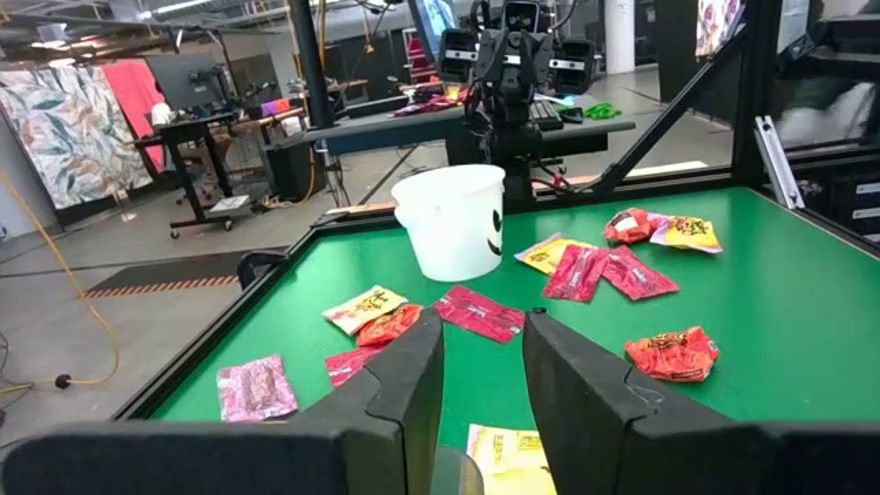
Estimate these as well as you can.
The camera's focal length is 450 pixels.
Prompt: To move the red wrapper @ (674, 356) toward the frame edge it is already nearest, should the wrist yaw right or left?
a. left
b. right
Response: a

Prompt: With the camera's leftward direction counted as positive, is the sideways correction the gripper needs to line up with the red wrapper @ (674, 356) positive or negative?
a. positive
b. negative
Response: b

